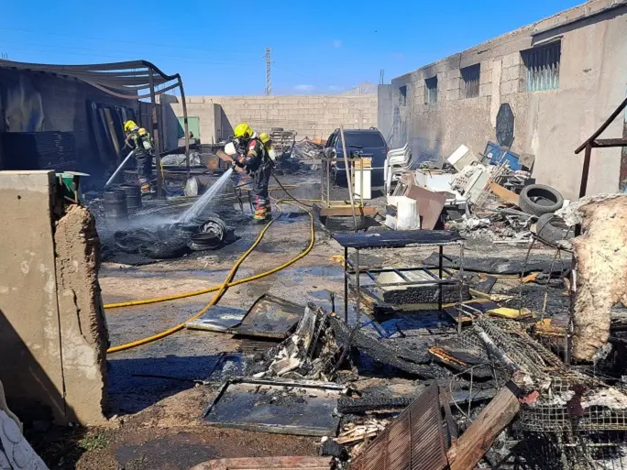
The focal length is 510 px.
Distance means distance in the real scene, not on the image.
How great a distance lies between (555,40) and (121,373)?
12.8 metres

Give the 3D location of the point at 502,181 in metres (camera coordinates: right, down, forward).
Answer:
(4.89, -1.38, 13.40)

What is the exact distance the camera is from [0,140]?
1267 centimetres

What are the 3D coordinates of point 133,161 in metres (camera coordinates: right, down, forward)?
(-6.66, -2.71, 18.82)

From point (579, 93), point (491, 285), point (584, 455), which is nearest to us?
point (584, 455)

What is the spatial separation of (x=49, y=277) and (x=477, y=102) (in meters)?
16.6

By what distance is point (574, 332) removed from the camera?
310 centimetres

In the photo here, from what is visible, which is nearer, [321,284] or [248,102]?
[321,284]

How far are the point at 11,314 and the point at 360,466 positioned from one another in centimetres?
283

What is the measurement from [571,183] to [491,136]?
4965 mm

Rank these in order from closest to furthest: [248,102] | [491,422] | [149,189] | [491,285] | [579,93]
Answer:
[491,422] < [491,285] < [579,93] < [149,189] < [248,102]

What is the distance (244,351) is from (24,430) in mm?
2210

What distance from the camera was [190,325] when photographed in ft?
20.5

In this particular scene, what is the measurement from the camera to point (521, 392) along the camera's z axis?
259 centimetres

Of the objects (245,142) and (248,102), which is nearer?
(245,142)

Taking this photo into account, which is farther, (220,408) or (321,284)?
(321,284)

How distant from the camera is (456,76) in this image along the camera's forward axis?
773 inches

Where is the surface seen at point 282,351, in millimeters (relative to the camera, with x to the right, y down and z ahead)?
(-310, 1171, 5162)

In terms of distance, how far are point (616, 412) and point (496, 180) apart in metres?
11.2

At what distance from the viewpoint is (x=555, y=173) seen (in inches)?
510

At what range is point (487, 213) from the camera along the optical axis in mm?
11626

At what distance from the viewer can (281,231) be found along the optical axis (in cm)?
1160

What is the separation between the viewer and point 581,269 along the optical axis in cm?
303
